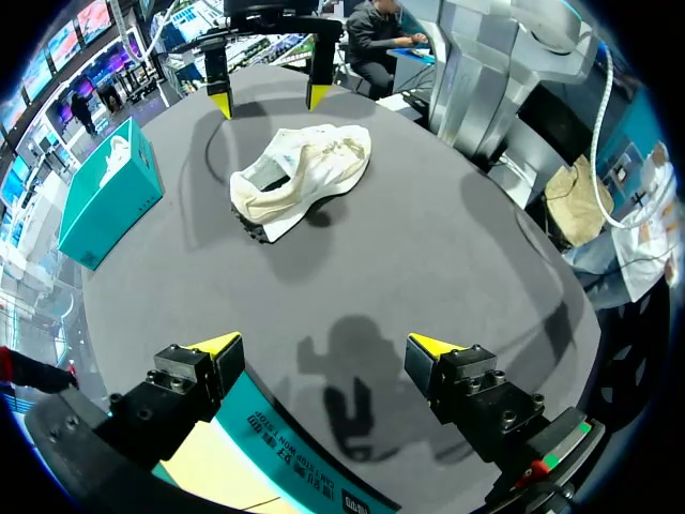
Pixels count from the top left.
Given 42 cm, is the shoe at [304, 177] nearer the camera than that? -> Yes
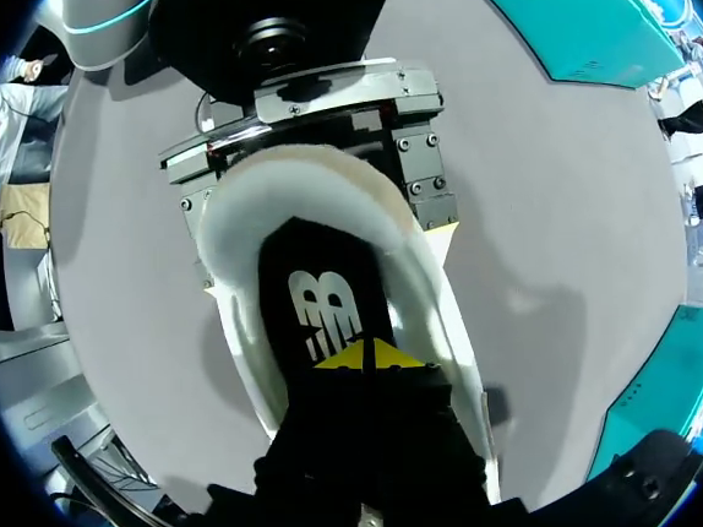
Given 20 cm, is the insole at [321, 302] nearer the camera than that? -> Yes
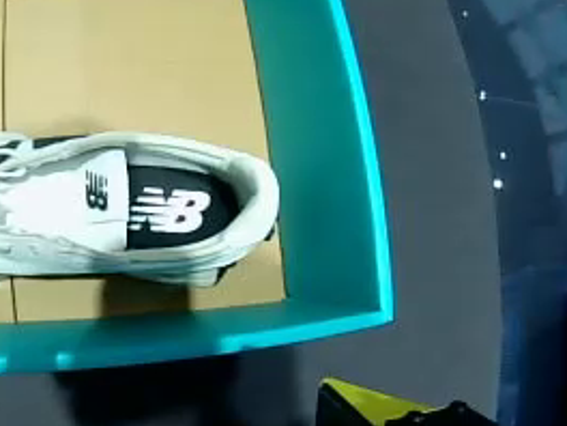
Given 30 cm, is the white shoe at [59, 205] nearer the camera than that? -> Yes
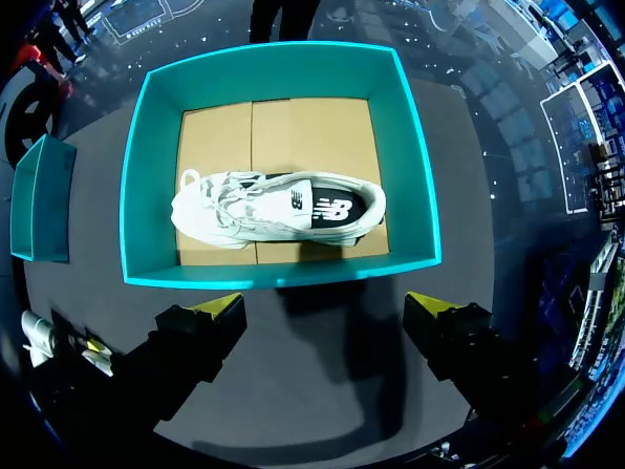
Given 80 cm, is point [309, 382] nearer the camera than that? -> Yes
